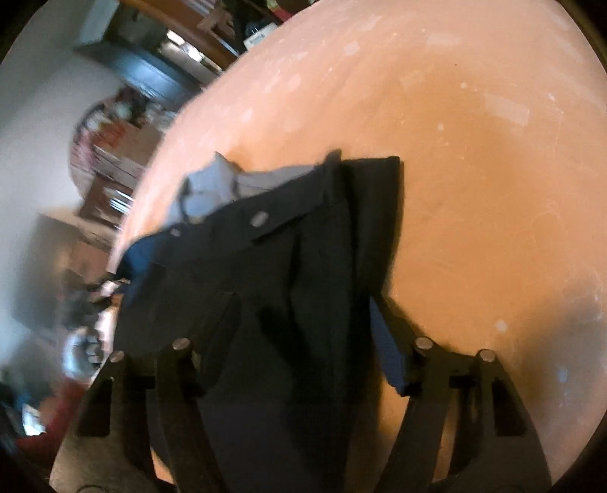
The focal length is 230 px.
whats closer to the camera pixel (123,168) or pixel (352,385) pixel (352,385)
Of the two, pixel (385,151) and pixel (427,227), which one is farther back? pixel (385,151)
Distance of pixel (425,296) from the lens? Answer in centimeters. 10.3
Which is farther out, pixel (466,270) or pixel (425,165)? pixel (425,165)
dist pixel (425,296) to pixel (352,385)? Answer in centimeters. 5.9
Using depth, how far is pixel (425,165) from pixel (385,151)? Answer in centimeters. 3.4
